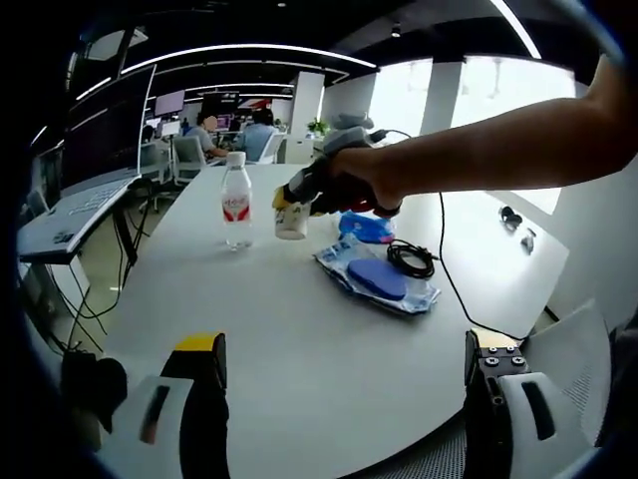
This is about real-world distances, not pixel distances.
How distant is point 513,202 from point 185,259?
2748 millimetres

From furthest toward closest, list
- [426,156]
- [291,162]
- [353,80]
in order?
[353,80] > [291,162] > [426,156]

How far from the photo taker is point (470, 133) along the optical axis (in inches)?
5.87

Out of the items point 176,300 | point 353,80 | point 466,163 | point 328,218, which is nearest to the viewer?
point 466,163

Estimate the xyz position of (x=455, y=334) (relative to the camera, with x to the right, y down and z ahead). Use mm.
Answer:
(179, 137, 268)

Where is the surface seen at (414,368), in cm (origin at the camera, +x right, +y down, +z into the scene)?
(9.4, 15.3, 21.8)

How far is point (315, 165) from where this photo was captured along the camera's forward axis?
0.869ft

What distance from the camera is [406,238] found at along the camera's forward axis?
0.513m

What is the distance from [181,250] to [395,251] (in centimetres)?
42.5

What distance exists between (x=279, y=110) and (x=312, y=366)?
22.205 ft

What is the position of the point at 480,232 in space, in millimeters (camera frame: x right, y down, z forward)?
(545, -52, 676)

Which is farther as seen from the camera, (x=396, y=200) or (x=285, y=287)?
(x=285, y=287)

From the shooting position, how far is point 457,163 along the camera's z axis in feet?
0.539

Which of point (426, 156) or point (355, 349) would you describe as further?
point (355, 349)

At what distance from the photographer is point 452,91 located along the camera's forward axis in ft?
6.964

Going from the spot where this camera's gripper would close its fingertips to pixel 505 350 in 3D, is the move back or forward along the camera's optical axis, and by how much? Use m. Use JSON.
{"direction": "back", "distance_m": 0.056}

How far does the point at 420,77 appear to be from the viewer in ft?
8.565

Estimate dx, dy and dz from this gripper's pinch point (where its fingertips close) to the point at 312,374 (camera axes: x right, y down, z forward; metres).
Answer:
(-0.026, 0.091, 0.076)

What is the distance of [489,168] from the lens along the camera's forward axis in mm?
147

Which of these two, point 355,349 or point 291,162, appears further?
point 291,162

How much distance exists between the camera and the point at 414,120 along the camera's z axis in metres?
3.054

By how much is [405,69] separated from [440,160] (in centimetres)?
439.5

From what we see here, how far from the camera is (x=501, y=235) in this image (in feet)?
2.329

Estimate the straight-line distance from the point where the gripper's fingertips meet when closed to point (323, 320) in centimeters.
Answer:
15.4

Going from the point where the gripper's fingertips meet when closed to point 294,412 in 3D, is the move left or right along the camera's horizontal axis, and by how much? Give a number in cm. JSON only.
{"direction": "left", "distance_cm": 4.1}

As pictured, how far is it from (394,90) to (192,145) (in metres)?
3.736

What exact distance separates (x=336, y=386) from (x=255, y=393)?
0.286ft
